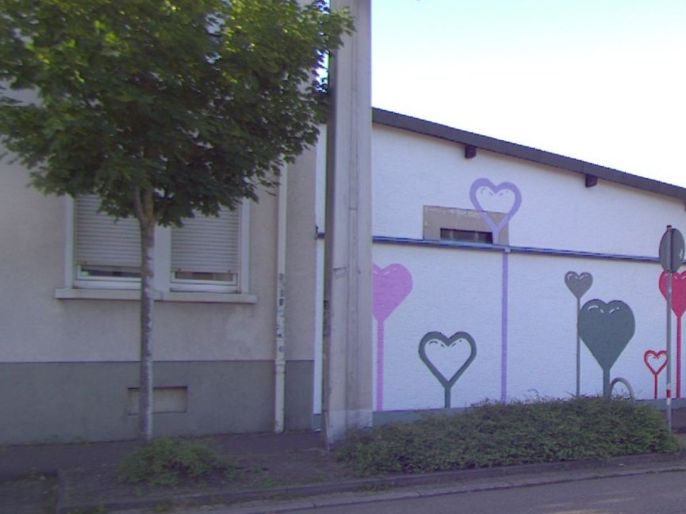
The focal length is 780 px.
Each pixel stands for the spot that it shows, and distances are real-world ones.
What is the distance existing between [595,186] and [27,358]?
31.3 feet

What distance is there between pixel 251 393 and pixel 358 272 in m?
2.86

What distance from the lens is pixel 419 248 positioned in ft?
41.2

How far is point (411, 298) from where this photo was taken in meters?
12.5

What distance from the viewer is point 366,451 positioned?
8775 mm

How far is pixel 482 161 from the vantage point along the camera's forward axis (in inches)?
529

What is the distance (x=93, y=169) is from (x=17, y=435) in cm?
444

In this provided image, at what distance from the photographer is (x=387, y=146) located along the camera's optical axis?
42.4ft

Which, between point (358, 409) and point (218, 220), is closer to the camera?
point (358, 409)

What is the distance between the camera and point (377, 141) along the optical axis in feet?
42.0

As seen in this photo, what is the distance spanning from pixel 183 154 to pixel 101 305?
9.77 feet

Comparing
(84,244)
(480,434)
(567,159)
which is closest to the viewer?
(480,434)

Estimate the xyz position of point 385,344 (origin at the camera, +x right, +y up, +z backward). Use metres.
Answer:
(0.68, -1.30, -12.30)

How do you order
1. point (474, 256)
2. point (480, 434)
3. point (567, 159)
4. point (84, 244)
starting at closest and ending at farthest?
point (480, 434) → point (84, 244) → point (474, 256) → point (567, 159)

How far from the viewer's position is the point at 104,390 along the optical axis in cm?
1103

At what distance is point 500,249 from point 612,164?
119 inches

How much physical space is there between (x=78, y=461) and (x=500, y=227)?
7.50 metres

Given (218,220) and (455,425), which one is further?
(218,220)

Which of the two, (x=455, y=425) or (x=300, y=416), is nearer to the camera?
(x=455, y=425)

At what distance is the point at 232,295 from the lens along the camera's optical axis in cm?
1158

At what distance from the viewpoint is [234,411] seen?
11.5 m

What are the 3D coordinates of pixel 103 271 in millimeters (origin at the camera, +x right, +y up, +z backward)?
(-3083, -208, -11320)

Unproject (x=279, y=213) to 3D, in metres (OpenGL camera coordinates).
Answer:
(-0.86, 0.59, -11.80)
